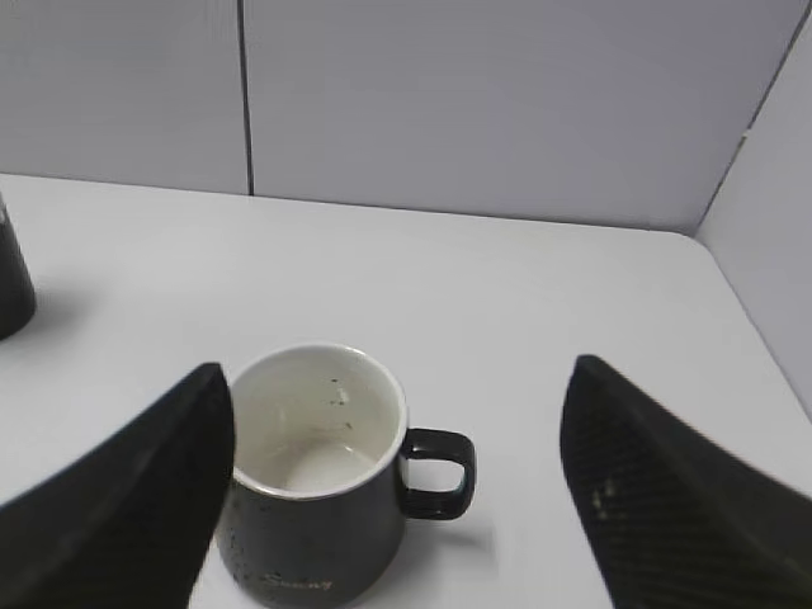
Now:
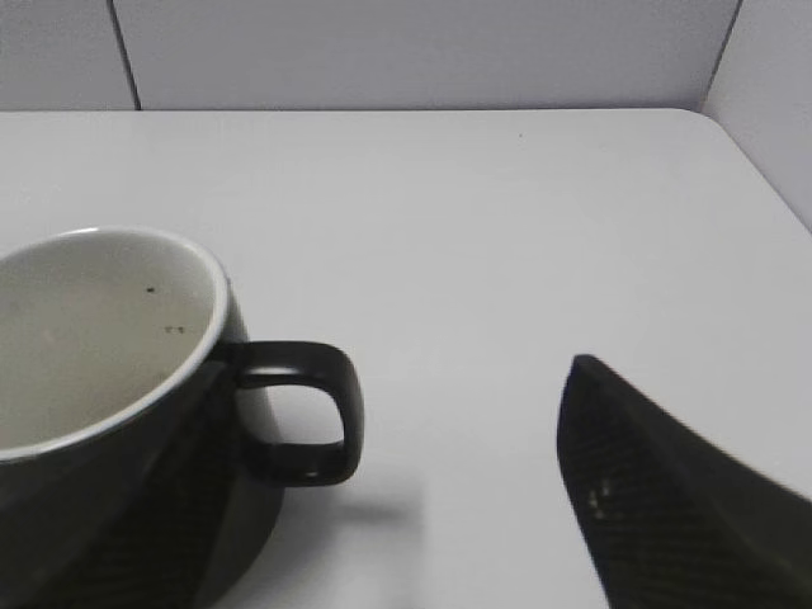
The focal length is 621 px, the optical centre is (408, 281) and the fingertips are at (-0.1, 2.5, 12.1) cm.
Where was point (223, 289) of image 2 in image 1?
[401, 392]
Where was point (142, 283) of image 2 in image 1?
[330, 376]
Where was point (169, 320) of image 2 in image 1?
[337, 398]
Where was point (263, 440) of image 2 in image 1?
[406, 487]
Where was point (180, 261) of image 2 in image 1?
[363, 367]
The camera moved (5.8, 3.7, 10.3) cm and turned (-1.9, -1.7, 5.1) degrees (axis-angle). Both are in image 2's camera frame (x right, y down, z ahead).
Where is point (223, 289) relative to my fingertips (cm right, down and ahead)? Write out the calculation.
In image 1: (401, 392)
Lens distortion: small
Without the rotation = (401, 392) rotated by (1.9, 1.7, -5.1) degrees = (428, 370)
Shift in x = 428 - 223 = 205 px
Pixels from centre = 428 - 408 = 20 px
Depth = (focal length * move right - pixels from centre * move ahead) / shift = (621 * 5.8 - 20 * 10.3) / 205 = (3601.8 - 206) / 205 = 3395.8 / 205 = 16.6 cm
Right of the camera = (x - centre x) * depth / focal length = (223 - 408) * 16.6 / 621 = -4.9 cm
Down from the camera = (y - centre y) * depth / focal length = (289 - 281) * 16.6 / 621 = 0.2 cm
From the fingertips = (right, down, depth) - fingertips = (-4.9, 0.2, 16.6) - (-0.1, 2.5, 12.1) = (-4.8, -2.3, 4.5) cm
Between the fingers? no
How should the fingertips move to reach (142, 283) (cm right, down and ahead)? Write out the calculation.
In image 1: (330, 376)
Lens distortion: small
Without the rotation = (330, 376) rotated by (1.9, 1.7, -5.1) degrees = (357, 360)
Shift in x = 357 - 142 = 215 px
Pixels from centre = 357 - 408 = -51 px
Depth = (focal length * move right - pixels from centre * move ahead) / shift = (621 * 5.8 - (-51) * 10.3) / 215 = (3601.8 - (-525.3)) / 215 = 4127.1 / 215 = 19.2 cm
Right of the camera = (x - centre x) * depth / focal length = (142 - 408) * 19.2 / 621 = -8.2 cm
Down from the camera = (y - centre y) * depth / focal length = (283 - 281) * 19.2 / 621 = 0.1 cm
From the fingertips = (right, down, depth) - fingertips = (-8.2, 0.1, 19.2) - (-0.1, 2.5, 12.1) = (-8.1, -2.4, 7.1) cm
Between the fingers? no
